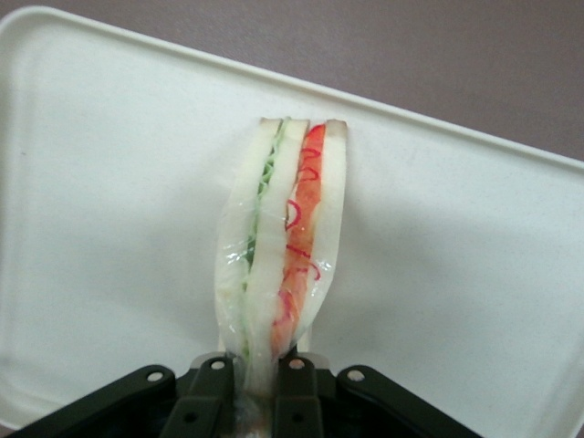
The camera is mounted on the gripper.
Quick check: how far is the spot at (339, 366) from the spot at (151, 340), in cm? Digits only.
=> 12.3
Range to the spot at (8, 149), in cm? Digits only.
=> 20.8
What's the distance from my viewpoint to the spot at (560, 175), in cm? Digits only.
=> 18.8
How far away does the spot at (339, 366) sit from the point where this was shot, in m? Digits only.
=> 0.223
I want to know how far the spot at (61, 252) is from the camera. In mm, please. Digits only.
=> 222
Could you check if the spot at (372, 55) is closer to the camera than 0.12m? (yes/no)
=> No
